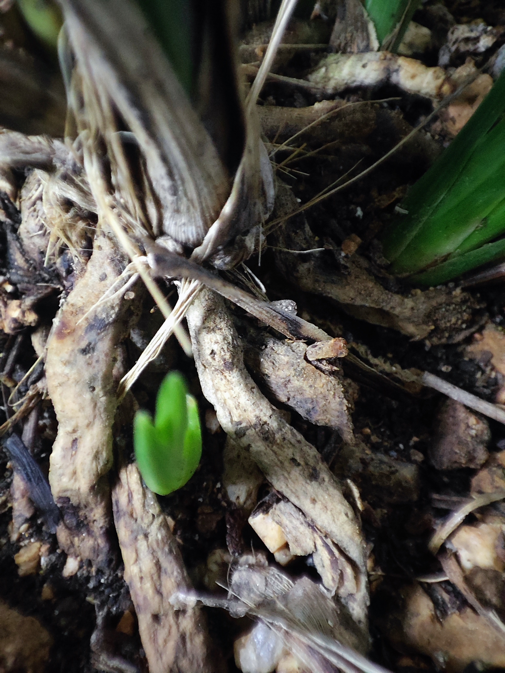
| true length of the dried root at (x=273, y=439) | 7 centimetres |
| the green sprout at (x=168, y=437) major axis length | 2 centimetres |
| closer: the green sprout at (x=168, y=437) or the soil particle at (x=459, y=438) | the green sprout |
